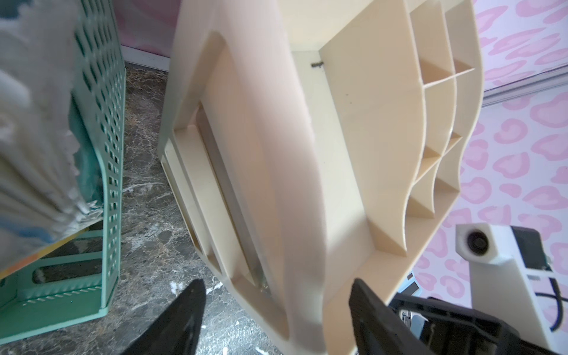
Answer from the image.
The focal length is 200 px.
Using the camera on my hand, how far up or down is the organizer seen at (42, 307) from where I point?
[a] down: 95 mm [b] up: 95 mm

a

Please say if the organizer seen at (42, 307) is on the left or right of the tool.
[a] right [b] left

b

How far forward, along the gripper's axis, is the organizer seen at (42, 307) from the tips of the jaws?
[a] 50 mm [b] 18 mm [c] 30 mm [d] 83 mm

a

